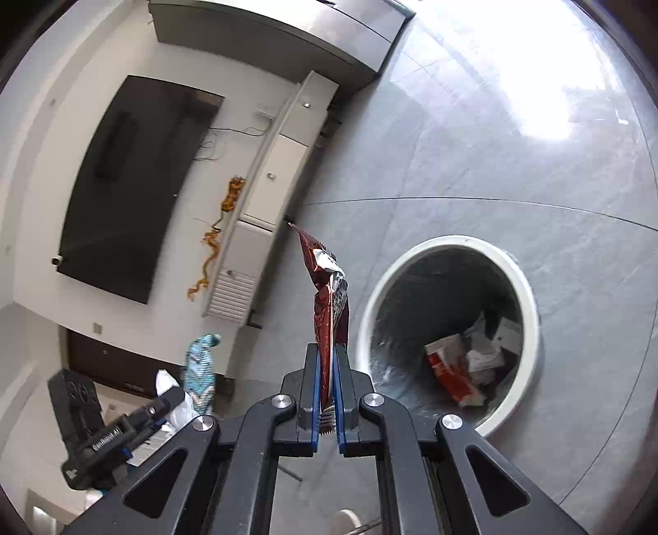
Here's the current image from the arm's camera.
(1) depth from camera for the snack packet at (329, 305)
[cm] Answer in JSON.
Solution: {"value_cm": 12.6}
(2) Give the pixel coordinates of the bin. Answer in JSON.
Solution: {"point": [531, 313]}
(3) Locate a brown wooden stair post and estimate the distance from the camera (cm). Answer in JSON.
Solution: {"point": null, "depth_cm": null}
